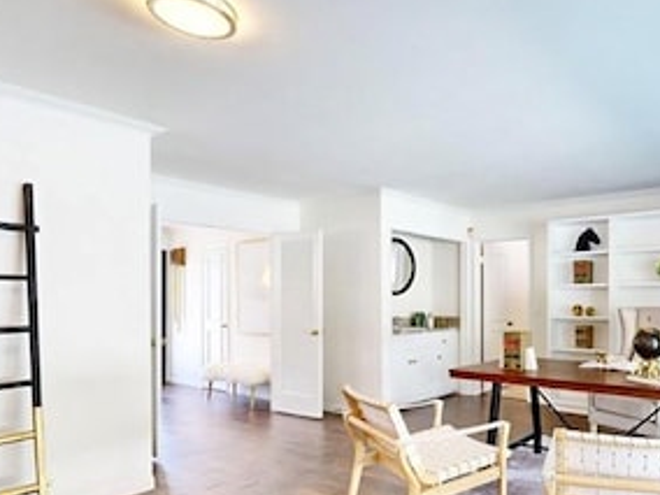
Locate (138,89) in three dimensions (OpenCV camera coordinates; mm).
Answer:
(-864, -773, 3094)

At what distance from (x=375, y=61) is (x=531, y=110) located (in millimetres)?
982

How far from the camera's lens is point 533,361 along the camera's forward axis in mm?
3077

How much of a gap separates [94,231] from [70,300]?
0.42m

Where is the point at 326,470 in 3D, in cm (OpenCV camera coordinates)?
(2, 156, 357)

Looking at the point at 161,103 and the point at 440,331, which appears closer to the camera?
the point at 161,103

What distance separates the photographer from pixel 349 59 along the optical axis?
240 cm

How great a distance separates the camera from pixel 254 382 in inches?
231

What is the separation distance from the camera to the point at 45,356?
3307 mm

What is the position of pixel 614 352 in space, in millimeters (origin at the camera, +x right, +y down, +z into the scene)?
(2611, 953, 4072)

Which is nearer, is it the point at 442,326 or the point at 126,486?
the point at 126,486

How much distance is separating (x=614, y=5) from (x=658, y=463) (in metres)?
1.61

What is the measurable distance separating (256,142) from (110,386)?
5.79 ft

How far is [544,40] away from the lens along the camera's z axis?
1997 mm

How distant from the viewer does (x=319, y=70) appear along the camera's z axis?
2565 mm

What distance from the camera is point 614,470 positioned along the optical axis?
1.46 metres

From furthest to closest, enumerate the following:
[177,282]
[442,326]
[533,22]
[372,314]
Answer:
[177,282], [442,326], [372,314], [533,22]

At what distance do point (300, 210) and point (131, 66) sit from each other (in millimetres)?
3256

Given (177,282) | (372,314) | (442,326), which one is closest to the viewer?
(372,314)

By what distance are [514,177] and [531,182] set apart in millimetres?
250

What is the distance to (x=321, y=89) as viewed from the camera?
9.15ft

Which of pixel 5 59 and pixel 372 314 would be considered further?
pixel 372 314

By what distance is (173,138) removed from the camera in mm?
3893
